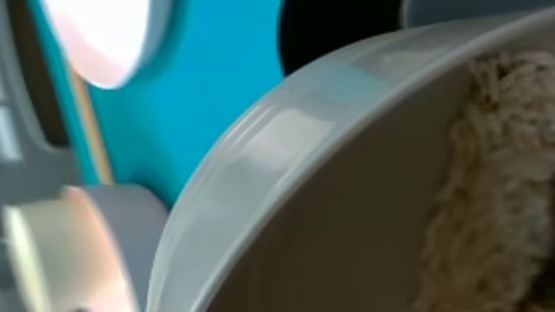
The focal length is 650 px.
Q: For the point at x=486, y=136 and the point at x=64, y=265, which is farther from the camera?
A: The point at x=64, y=265
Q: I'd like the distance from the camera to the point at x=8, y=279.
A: 48.4 centimeters
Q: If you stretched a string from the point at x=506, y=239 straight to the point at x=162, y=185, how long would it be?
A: 27.5 centimeters
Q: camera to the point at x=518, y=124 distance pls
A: 14.9 centimeters
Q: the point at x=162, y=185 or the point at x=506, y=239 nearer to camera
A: The point at x=506, y=239
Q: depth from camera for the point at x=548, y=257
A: 16.3 centimeters
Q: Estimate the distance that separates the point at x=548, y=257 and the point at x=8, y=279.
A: 42.8 centimeters
